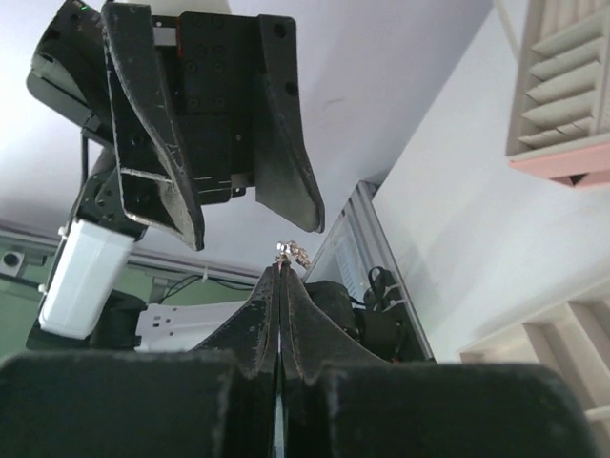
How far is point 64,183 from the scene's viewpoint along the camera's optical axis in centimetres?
68.2

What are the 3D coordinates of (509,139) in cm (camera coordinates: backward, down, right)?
(-34.2, -7.3, 16.6)

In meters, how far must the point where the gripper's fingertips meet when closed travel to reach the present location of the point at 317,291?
0.365

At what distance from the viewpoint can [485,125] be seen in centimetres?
49.7

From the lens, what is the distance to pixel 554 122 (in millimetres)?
322

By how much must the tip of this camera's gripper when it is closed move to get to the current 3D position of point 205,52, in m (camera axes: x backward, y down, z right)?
(-0.061, -0.109, -0.043)

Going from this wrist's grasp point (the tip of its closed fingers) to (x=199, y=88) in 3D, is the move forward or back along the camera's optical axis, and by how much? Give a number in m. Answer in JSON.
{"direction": "forward", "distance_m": 0.065}

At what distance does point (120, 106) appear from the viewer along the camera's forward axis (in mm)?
193

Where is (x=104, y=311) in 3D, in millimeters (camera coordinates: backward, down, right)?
(-471, 97, -237)

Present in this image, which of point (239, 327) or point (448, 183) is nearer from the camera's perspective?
point (239, 327)

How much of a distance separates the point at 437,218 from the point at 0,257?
76.4 centimetres

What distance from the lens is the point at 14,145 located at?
62.4 centimetres

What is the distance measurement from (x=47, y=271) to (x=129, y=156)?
27.27 inches

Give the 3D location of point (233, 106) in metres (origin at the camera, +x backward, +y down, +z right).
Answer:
(-0.224, -0.067, -0.039)

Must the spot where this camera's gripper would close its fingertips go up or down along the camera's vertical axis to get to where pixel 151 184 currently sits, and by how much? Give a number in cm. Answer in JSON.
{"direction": "up", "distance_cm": 4.0}

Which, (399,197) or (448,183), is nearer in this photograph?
(448,183)

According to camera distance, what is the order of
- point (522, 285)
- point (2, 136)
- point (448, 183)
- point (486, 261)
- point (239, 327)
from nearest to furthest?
1. point (239, 327)
2. point (522, 285)
3. point (486, 261)
4. point (448, 183)
5. point (2, 136)

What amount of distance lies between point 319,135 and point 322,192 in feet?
0.397

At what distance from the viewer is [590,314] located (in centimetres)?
32.6

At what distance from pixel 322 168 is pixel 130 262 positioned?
41.7cm

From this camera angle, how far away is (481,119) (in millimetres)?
506

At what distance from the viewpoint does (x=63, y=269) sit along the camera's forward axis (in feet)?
1.175

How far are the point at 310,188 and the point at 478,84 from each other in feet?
1.437

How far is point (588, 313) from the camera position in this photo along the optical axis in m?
0.326

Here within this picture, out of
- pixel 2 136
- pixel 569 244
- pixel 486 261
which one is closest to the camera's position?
pixel 569 244

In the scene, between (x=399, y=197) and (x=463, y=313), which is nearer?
(x=463, y=313)
